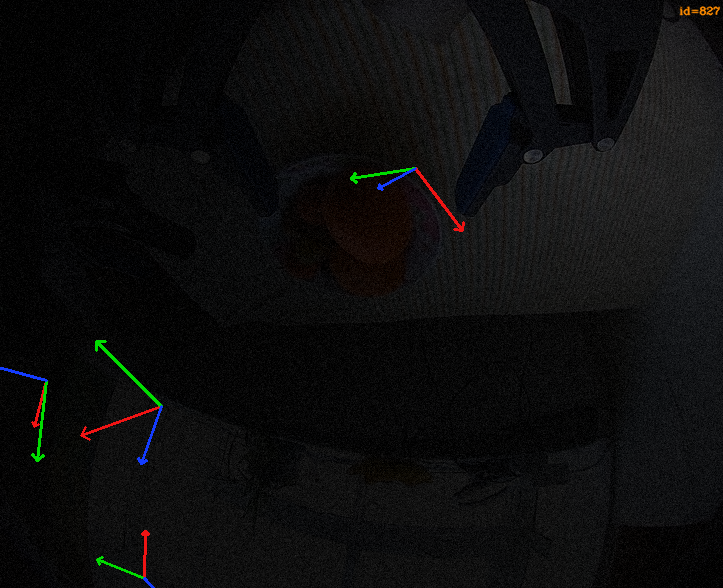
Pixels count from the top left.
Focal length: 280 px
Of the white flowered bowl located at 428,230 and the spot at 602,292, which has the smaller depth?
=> white flowered bowl located at 428,230
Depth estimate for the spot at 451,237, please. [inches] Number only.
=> 10.9
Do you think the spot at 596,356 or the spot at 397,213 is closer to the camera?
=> spot at 397,213
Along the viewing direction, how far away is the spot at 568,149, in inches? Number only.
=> 6.6
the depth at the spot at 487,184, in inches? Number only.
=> 3.4
